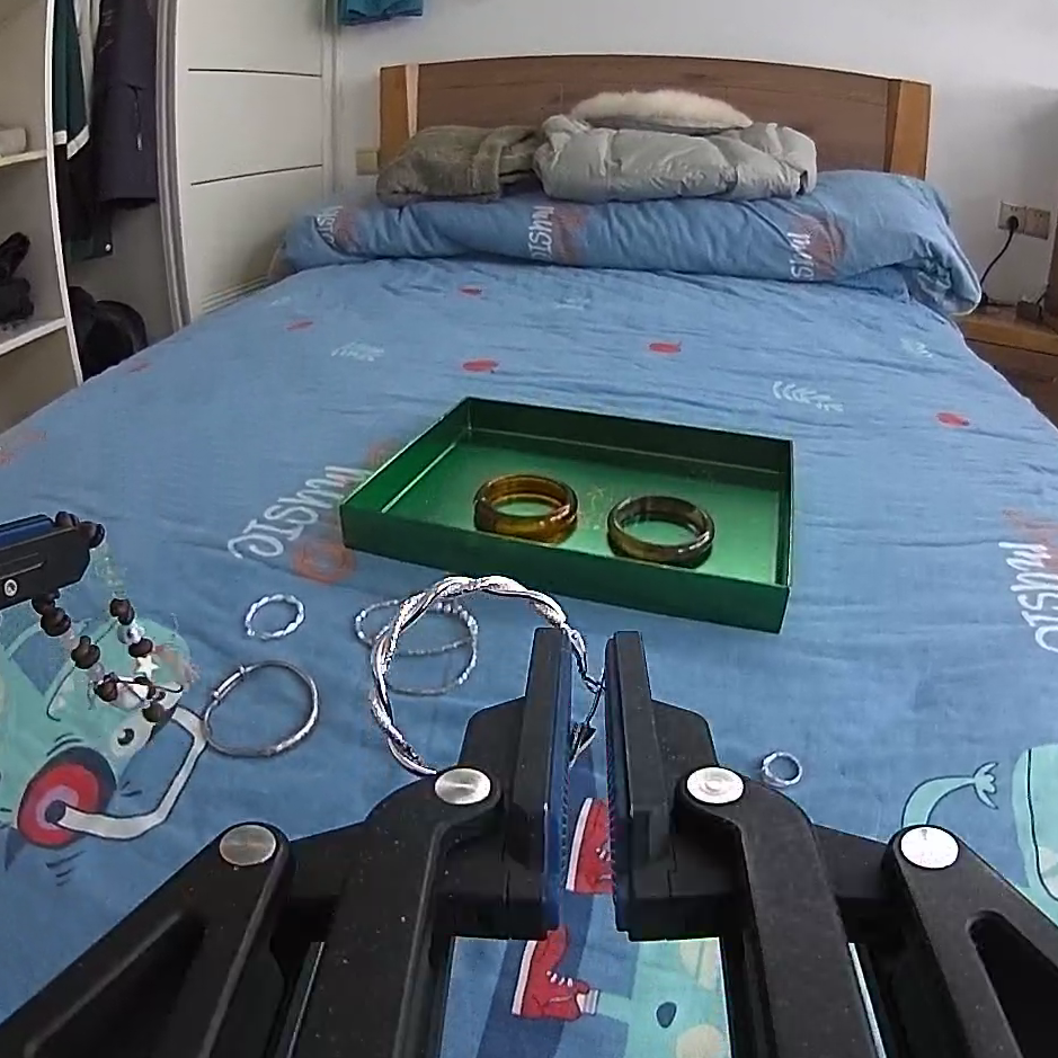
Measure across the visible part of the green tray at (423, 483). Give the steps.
True size ≈ 31.7 cm
Opposite edges: (376, 472), (790, 538)
Size in pixels = √((790 - 376)² + (538 - 472)²) = 419 px
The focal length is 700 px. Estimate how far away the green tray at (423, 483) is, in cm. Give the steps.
Depth = focal length · true size / size in pixels = 700 · 31.7 / 419 = 53.0 cm
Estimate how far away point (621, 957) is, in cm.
22.8
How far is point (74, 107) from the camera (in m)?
1.075
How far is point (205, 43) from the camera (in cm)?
131.2
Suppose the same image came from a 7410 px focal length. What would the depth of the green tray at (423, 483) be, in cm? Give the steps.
Depth = focal length · true size / size in pixels = 7410 · 31.7 / 419 = 560.6 cm
